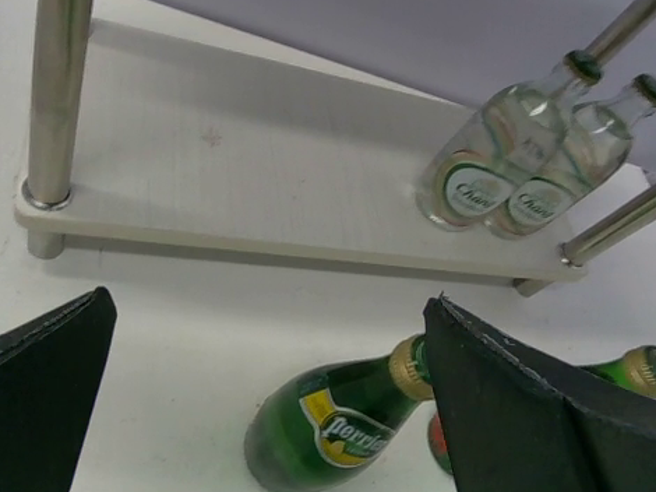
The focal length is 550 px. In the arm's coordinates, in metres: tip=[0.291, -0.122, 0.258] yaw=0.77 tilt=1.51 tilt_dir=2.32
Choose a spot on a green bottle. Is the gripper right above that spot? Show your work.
Green bottle: at (328, 421)
Going straight down, the gripper lands at: (118, 485)
Offset right in the image ≈ 0.085 m
Offset up in the image ≈ 0.018 m
Image right, in the arm's axes = (cos(yaw), sin(yaw)) = (cos(0.77), sin(0.77)) = (0.718, 0.696)
Image up, in the arm's axes = (-sin(yaw), cos(yaw)) = (-0.696, 0.718)
Move = offset right * image right + offset up * image up = 0.085 * (0.718, 0.696) + 0.018 * (-0.696, 0.718) = (0.049, 0.072) m
New position = tip + move = (0.291, -0.122) + (0.049, 0.072) = (0.340, -0.050) m
Distance to move = sqrt(0.049^2 + 0.072^2) = 0.087 m
Lined up (within 0.02 m)? 0.087 >= 0.02, so no
